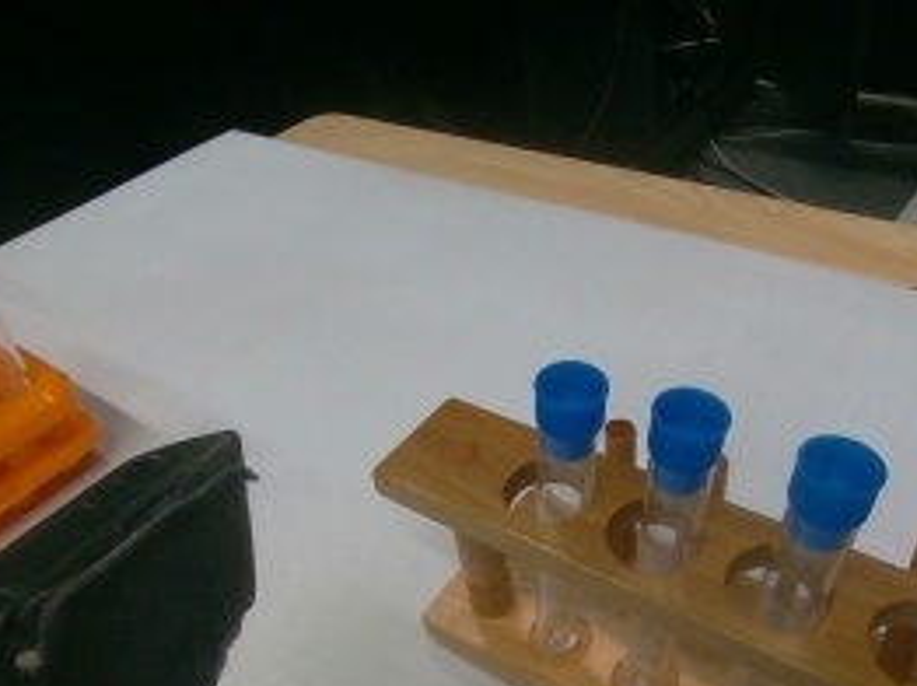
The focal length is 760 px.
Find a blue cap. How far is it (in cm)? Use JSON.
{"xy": [572, 386], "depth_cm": 16.6}
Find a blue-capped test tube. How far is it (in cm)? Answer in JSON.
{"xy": [838, 481], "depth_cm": 13.9}
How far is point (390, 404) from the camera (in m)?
0.35
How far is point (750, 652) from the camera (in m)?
0.16
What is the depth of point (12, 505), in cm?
32.7
